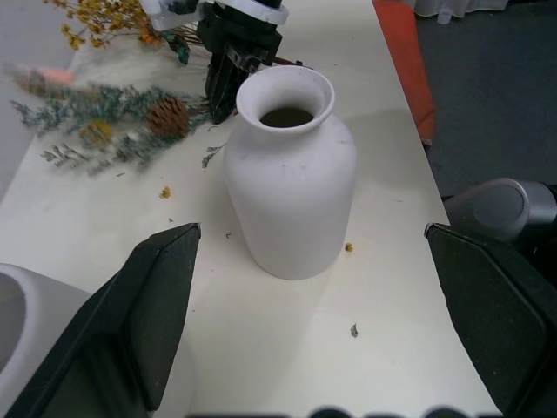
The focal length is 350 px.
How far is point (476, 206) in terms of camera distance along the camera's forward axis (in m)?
0.411

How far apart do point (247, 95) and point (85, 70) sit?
0.334 m

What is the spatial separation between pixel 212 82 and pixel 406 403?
28.8cm

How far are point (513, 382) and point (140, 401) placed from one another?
0.074m

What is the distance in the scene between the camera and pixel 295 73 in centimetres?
17.3

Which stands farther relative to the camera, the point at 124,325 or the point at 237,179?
the point at 237,179

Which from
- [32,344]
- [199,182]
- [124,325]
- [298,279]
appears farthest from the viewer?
[199,182]

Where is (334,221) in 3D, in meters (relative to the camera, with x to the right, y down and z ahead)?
(0.032, 0.006, 0.197)

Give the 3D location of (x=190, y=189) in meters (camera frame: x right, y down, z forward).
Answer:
(-0.077, -0.019, 0.298)

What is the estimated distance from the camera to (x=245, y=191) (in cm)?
17.6

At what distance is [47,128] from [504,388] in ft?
1.348

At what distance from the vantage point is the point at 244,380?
214 millimetres

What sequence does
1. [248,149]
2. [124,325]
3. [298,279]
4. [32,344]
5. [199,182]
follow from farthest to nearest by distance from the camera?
[199,182], [298,279], [248,149], [32,344], [124,325]

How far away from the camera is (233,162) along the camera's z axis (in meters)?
0.178

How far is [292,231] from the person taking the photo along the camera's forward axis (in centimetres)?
18.9

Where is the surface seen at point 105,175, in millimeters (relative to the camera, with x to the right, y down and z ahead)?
(-159, -33, 313)

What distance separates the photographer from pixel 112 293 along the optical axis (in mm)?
65

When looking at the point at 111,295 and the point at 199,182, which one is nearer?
the point at 111,295

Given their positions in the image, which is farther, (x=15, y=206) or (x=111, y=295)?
(x=15, y=206)

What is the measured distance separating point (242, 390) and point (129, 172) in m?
0.212

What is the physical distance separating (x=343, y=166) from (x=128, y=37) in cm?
39.5

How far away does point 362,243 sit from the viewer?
0.258m

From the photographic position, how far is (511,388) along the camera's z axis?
67 millimetres
